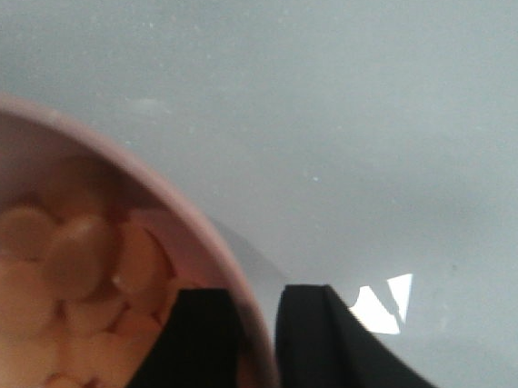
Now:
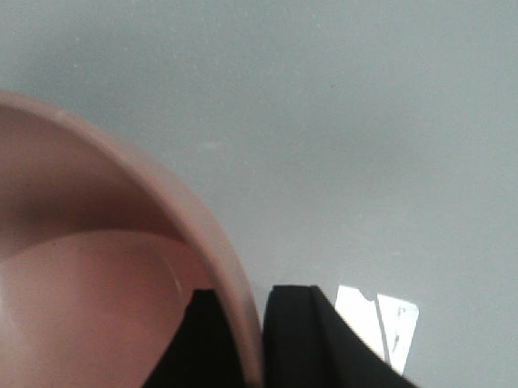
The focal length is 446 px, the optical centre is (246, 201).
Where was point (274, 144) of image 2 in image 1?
[219, 23]
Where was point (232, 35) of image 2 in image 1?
out of view
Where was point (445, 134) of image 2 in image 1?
out of view
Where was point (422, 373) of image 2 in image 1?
[474, 349]
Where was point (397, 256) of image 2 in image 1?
[427, 182]
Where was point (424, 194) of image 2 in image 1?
[465, 77]
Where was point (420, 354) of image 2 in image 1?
[470, 323]
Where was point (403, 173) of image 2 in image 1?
[430, 46]
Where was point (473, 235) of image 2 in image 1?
out of view
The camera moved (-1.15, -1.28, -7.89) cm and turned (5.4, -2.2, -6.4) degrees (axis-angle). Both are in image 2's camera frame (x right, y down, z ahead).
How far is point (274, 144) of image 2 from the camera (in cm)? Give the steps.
Same point in image 1: (219, 23)
Lens distortion: small
Corrected for the turn = (219, 23) rotated by (-5.4, 2.2, 6.4) degrees = (254, 69)
Parallax in y = 69 − 144 = -75 px
Pixels from centre = 69 − 201 = -132 px
Depth = (focal length × move down − pixels from centre × move ahead) ÷ parallax = (446 × (-1.28) − (-132) × (-7.89)) ÷ (-75) = (-570.88 − 1041.48) ÷ (-75) = -1612.36 ÷ (-75) = 21.5 cm
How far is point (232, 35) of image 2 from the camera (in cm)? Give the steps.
Same point in image 1: out of view, so can't triangulate
Depth ≈ 21.8 cm
